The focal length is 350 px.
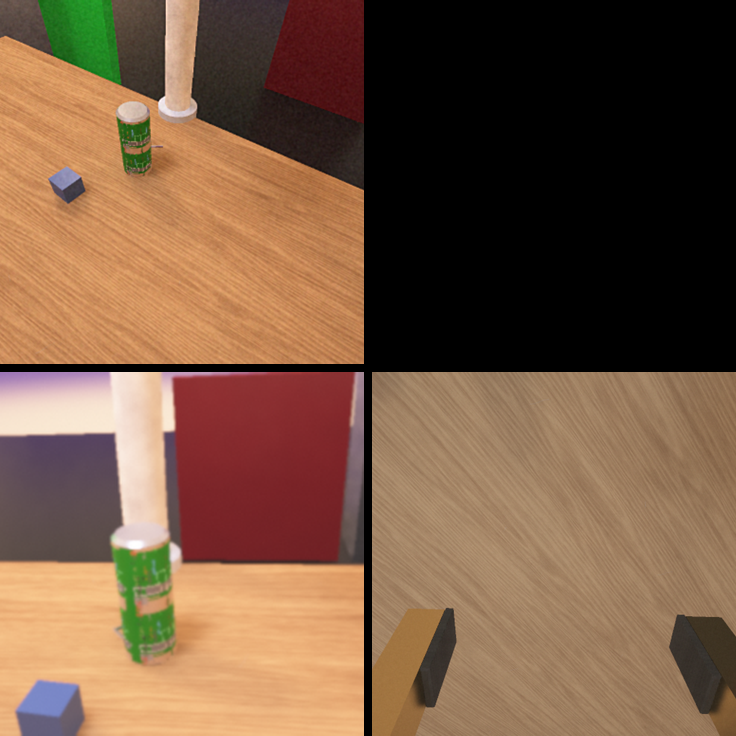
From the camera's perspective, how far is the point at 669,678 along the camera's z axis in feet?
2.016

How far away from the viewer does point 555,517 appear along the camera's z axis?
46.3 centimetres

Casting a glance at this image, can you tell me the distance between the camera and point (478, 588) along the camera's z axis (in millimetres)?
505

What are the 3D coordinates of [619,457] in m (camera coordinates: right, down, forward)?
(0.080, -0.117, 0.433)

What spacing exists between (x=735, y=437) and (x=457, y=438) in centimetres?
33.4

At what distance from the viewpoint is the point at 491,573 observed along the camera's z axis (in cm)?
49.5

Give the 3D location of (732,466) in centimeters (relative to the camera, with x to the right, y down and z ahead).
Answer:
(22.4, -11.0, 44.8)

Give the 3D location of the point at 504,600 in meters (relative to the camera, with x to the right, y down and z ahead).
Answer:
(-0.074, 0.069, 0.518)

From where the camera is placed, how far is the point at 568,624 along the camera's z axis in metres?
0.546

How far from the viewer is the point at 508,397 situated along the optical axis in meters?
0.393

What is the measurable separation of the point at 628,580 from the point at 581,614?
0.291 ft

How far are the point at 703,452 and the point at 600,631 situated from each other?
294 mm

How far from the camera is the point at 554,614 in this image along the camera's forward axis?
53.6 centimetres

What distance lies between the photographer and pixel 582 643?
565 millimetres

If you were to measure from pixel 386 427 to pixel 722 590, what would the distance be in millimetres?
507

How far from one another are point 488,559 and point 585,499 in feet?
0.510

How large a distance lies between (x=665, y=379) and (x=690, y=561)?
24.3 centimetres

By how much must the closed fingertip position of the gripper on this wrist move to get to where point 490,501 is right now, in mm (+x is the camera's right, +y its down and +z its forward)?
(-84, -91, 334)

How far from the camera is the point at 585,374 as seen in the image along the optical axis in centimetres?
38.8
